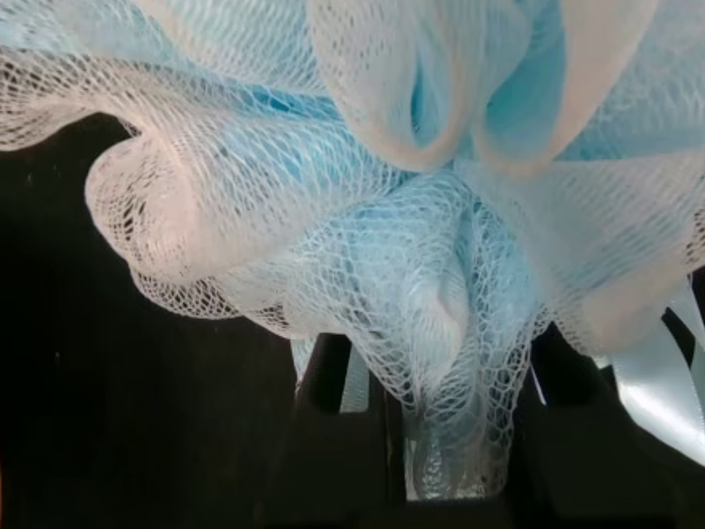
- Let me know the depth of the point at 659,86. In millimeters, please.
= 72
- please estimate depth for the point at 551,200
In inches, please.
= 3.0
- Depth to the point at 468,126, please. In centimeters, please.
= 7.5
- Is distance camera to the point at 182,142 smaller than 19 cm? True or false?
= True.
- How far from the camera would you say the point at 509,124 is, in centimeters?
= 7.5
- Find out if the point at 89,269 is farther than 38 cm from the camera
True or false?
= False.
